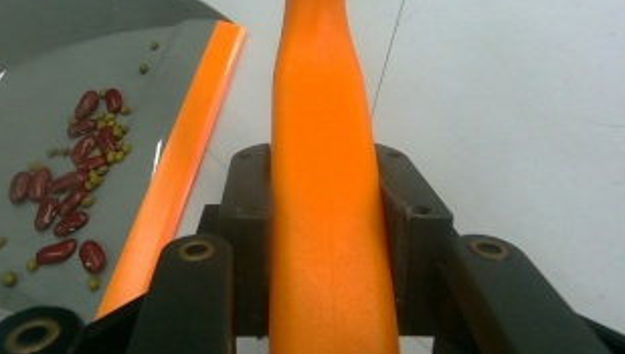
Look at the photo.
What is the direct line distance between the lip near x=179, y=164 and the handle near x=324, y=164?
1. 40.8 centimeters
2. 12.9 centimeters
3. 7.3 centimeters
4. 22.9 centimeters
2
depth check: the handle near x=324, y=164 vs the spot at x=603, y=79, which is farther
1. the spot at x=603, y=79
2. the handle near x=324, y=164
1
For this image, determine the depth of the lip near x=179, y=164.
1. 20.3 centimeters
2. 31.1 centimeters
1
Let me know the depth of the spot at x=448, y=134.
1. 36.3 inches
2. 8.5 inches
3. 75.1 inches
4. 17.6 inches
2
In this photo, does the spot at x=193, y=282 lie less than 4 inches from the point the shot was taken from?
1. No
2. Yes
2
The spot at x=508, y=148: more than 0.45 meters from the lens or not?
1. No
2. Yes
1
